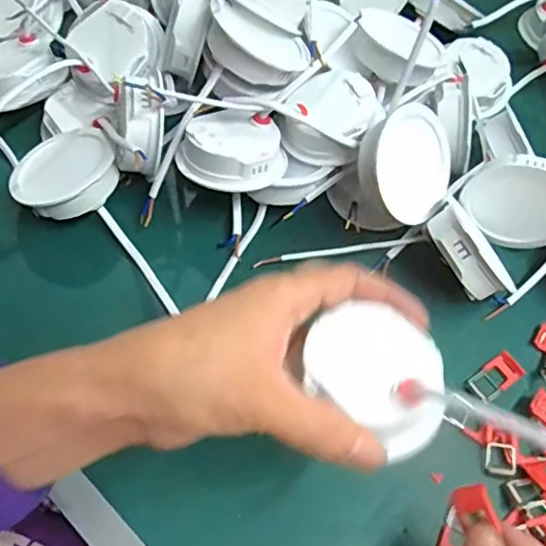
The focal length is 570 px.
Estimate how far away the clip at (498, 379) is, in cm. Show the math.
Edge pixels: (469, 392), (513, 357)
Actual span ≈ 3.5 cm
Span in the image = sqrt((513 - 469)^2 + (392 - 357)^2) = 56 px
Distance = focal length * actual span / span in the image = 570 * 3.5 / 56 = 35.6 cm
